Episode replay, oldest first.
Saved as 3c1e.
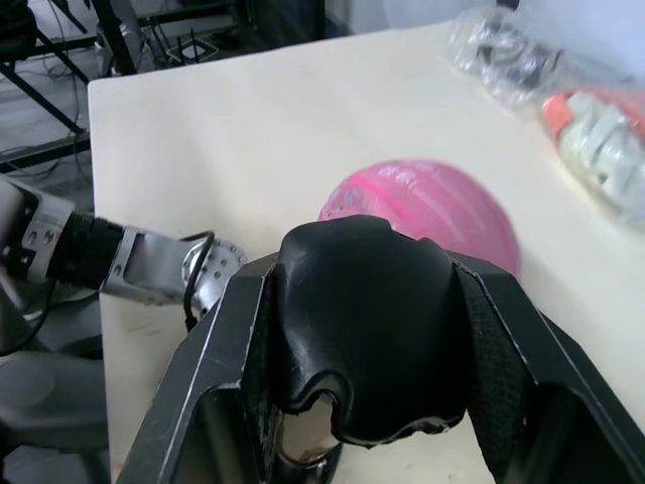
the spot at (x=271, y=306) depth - 7.5 cm.
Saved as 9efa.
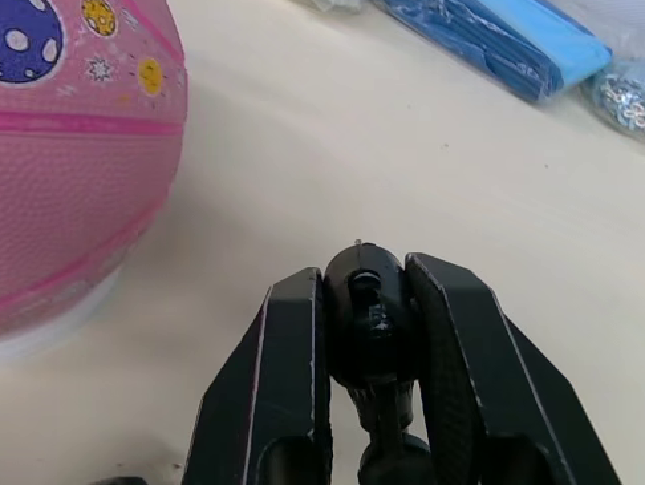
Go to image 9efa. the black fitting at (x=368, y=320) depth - 8.2 cm.
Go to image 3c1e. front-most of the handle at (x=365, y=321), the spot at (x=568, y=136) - The handle at (x=365, y=321).
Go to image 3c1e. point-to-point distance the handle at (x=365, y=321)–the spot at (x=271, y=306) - 1.8 cm.
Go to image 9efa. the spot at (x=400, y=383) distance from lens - 8.3 cm.
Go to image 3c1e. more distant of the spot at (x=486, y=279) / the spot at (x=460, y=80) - The spot at (x=460, y=80).
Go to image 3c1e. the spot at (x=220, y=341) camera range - 6.2 cm.
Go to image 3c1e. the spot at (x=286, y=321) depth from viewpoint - 7.1 cm.
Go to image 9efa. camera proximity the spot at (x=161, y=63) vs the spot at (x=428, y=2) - The spot at (x=161, y=63).
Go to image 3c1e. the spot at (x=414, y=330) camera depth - 7.0 cm.
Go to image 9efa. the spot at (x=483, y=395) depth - 6.2 cm.
